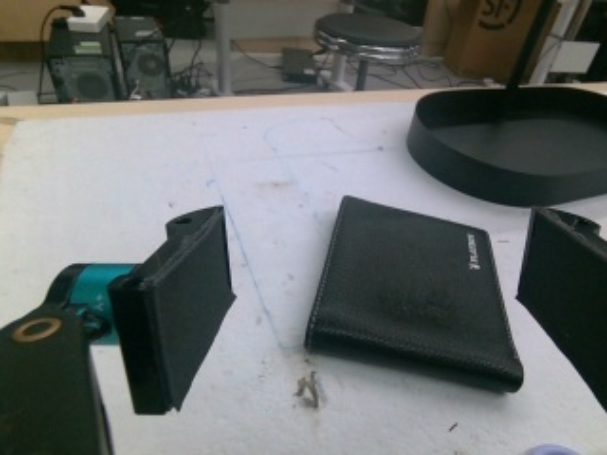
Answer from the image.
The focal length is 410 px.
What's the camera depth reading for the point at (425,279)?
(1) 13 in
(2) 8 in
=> 2
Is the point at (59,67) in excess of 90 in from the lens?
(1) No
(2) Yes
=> 1
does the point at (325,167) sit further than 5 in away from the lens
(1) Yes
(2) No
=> 1
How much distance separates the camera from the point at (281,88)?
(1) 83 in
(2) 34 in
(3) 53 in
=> 1
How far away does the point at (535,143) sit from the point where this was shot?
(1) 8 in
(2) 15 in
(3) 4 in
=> 2
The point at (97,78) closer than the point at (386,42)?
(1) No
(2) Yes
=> 1
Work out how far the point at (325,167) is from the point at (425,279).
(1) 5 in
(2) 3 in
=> 1
